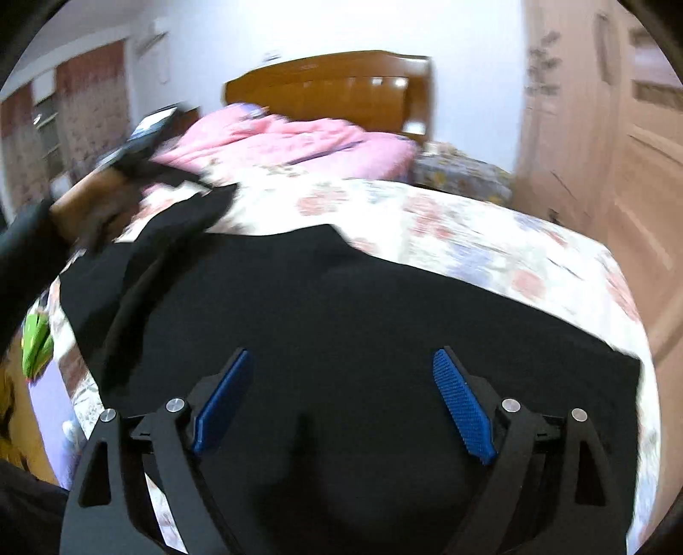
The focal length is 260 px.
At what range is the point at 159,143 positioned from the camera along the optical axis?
0.204 m

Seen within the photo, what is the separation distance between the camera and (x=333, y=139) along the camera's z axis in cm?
112.3

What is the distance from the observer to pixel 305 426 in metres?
0.146

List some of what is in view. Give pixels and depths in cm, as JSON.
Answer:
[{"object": "pants", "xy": [183, 213], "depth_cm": 40.0}, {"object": "wooden headboard", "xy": [334, 85], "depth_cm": 137.4}, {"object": "pink quilt", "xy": [299, 136], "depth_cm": 115.0}, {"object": "floral bedsheet", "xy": [468, 230], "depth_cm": 32.8}, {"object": "patterned nightstand cover", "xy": [461, 171], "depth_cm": 119.3}]

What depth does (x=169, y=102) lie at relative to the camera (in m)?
2.198

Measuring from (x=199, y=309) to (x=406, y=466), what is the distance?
8.59 inches

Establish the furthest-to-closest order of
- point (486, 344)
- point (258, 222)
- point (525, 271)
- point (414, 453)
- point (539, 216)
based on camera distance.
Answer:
point (539, 216) → point (258, 222) → point (525, 271) → point (486, 344) → point (414, 453)

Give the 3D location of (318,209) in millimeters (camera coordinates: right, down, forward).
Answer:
(-38, -115, 391)

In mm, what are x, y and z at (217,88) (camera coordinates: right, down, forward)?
(-1257, -1948, 1838)

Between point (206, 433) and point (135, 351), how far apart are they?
0.206 m

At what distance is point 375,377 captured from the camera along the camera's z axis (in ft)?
0.549

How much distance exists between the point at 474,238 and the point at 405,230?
3.72 inches

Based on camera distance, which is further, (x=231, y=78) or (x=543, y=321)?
(x=231, y=78)

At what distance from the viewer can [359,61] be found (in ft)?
4.049

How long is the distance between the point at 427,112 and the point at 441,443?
1.700m

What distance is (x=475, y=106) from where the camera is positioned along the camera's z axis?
3.867 feet

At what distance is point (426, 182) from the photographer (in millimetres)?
1299

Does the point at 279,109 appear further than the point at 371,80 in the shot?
Yes
